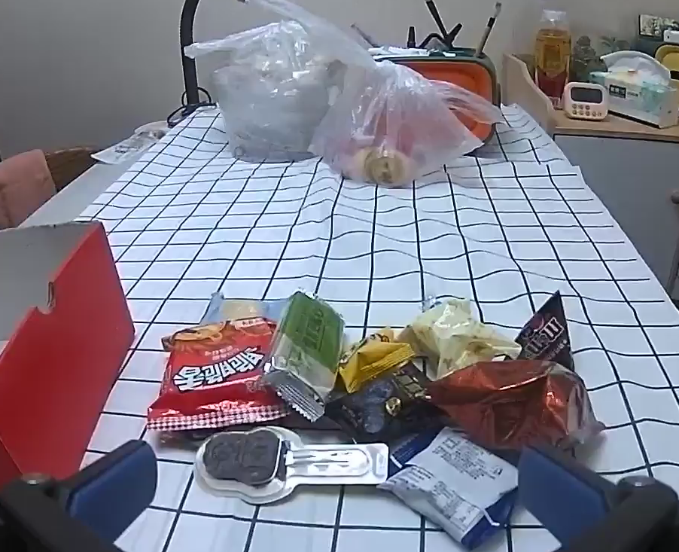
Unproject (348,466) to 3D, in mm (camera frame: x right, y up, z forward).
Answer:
(5, -109, 310)

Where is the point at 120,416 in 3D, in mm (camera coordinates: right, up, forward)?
(-159, -99, 375)

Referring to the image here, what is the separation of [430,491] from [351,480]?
0.155ft

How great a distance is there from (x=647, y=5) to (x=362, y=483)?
1201 millimetres

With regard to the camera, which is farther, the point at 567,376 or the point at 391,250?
the point at 391,250

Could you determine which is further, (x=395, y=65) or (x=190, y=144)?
(x=190, y=144)

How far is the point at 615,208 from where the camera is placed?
90.5 centimetres

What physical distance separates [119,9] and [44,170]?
1.419ft

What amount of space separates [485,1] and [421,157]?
1.924ft

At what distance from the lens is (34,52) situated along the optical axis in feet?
3.753

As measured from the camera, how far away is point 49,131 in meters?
1.239

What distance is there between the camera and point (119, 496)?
3.99 inches

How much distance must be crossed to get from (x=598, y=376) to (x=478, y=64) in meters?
0.509

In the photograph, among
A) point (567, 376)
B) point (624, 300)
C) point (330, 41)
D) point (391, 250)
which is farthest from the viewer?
point (330, 41)

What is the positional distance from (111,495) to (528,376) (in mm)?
248

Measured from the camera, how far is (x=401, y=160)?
2.284ft

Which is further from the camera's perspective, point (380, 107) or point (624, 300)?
point (380, 107)

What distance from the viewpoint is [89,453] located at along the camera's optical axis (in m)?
0.344

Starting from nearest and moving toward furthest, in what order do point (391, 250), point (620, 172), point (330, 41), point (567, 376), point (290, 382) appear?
point (567, 376)
point (290, 382)
point (391, 250)
point (330, 41)
point (620, 172)

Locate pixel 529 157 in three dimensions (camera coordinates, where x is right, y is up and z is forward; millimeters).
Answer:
(279, 177, 784)

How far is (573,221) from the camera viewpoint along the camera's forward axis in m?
0.600

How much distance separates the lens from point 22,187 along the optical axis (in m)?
0.914

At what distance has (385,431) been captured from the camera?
32.5 cm
